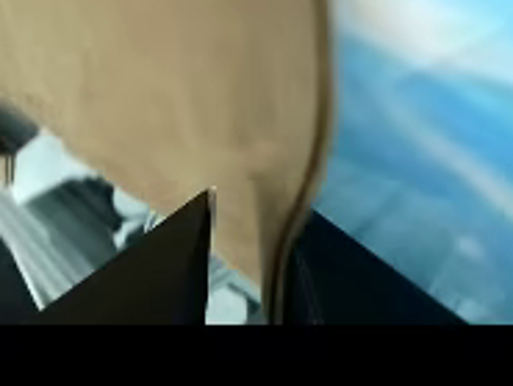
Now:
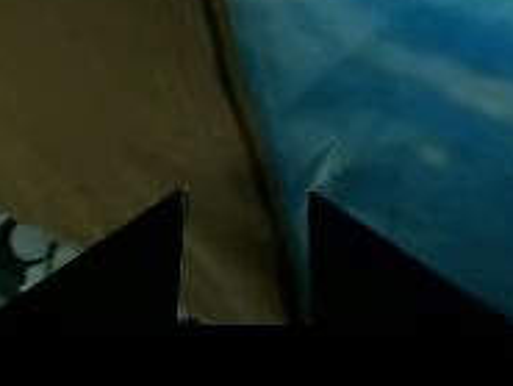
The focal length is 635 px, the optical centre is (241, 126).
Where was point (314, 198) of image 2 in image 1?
on the gripper
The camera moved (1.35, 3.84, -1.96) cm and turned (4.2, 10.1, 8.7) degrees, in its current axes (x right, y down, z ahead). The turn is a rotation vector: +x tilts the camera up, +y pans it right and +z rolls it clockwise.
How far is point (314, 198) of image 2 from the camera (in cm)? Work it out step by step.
Same point in image 1: it moves with the camera, so can't triangulate
Estimated depth ≈ 19.1 cm
